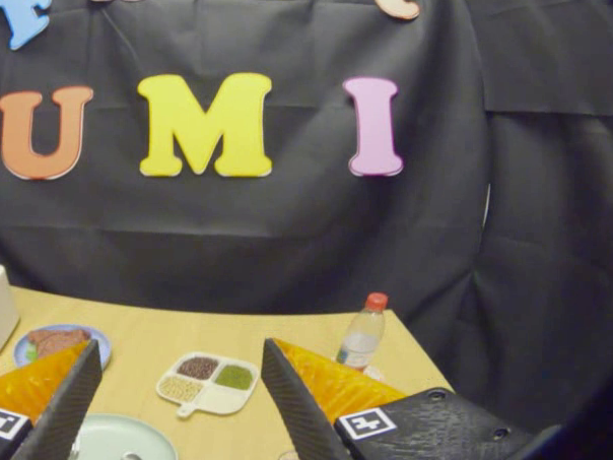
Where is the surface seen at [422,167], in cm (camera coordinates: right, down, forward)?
(35.6, -19.4, 90.9)

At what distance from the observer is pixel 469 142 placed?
0.908 meters

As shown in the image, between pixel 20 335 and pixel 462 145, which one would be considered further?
pixel 462 145

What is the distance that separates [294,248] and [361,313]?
41.3 centimetres

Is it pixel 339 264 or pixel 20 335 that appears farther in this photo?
pixel 339 264

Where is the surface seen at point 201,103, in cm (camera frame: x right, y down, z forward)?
(-24.8, -36.7, 73.2)

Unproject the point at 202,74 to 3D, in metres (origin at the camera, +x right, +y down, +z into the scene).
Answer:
(-0.240, -0.455, 0.714)

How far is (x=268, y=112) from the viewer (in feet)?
2.562

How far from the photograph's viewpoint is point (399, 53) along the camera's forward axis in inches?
32.48

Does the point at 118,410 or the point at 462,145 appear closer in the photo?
the point at 118,410

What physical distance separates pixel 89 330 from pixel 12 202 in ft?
1.653

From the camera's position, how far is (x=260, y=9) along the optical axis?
0.706 m

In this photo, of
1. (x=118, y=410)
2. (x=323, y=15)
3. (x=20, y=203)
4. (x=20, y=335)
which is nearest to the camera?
(x=118, y=410)

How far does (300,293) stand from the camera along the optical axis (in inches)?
36.03

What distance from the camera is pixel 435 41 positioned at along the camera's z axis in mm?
833

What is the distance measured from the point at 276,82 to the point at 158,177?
1.374 feet

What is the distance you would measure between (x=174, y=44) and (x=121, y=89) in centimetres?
20.3

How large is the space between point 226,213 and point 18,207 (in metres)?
0.596

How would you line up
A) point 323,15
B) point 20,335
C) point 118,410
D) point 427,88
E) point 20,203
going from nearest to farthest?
point 118,410, point 20,335, point 20,203, point 323,15, point 427,88

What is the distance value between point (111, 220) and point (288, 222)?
18.27 inches

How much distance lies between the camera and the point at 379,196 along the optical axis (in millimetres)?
900

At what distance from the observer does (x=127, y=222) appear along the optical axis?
0.741m

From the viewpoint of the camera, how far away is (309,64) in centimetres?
78.0
